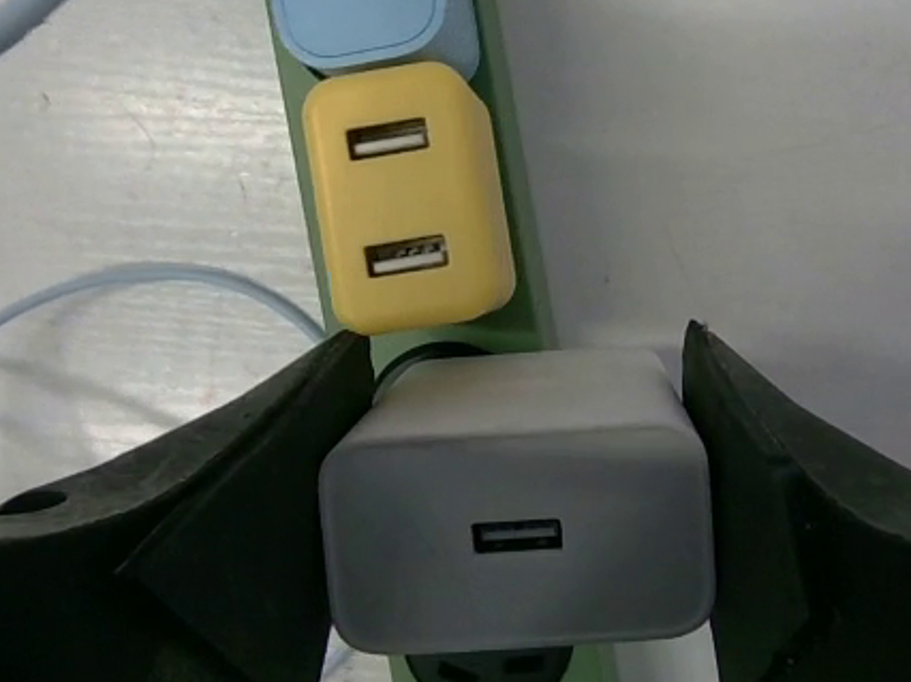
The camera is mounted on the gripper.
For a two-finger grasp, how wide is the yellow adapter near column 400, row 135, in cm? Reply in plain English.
The span of the yellow adapter near column 400, row 135 from edge to edge is 2.6 centimetres.
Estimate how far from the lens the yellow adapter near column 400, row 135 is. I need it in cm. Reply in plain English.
The camera is separated from the yellow adapter near column 400, row 135 by 11.8 centimetres.
